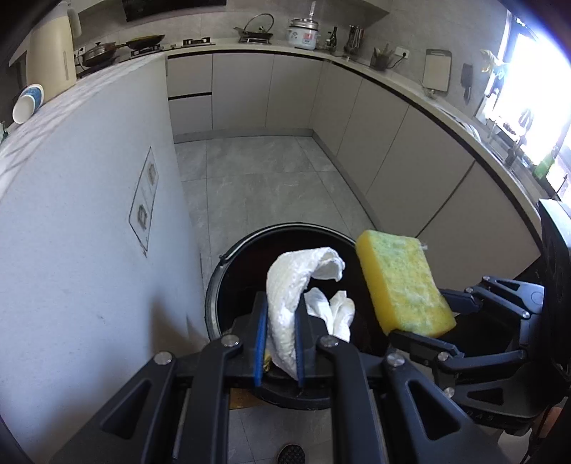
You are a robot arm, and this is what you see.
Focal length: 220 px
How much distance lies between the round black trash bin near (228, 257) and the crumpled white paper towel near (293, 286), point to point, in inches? approx. 6.6 inches
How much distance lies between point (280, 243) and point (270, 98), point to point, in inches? approx. 62.3 inches
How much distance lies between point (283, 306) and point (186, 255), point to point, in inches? approx. 23.2 inches
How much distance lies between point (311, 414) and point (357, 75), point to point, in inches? approx. 70.8 inches
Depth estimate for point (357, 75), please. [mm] approx. 995 millimeters
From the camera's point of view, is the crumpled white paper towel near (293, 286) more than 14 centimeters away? no
